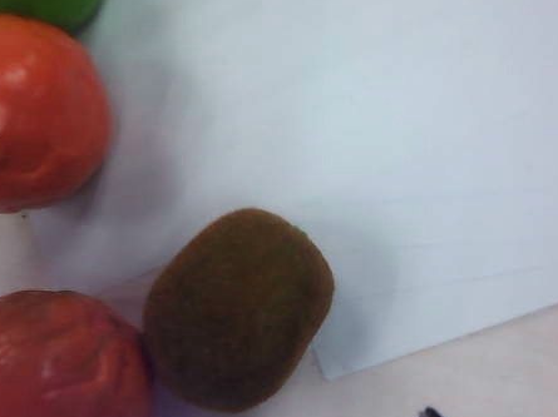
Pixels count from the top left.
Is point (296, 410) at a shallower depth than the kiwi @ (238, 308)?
No.
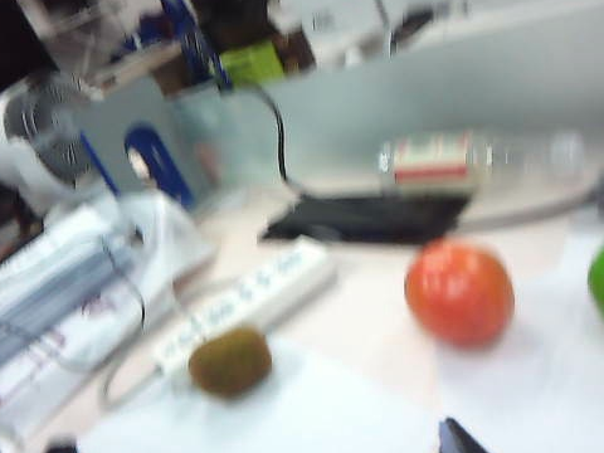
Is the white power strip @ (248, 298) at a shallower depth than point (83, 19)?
Yes.
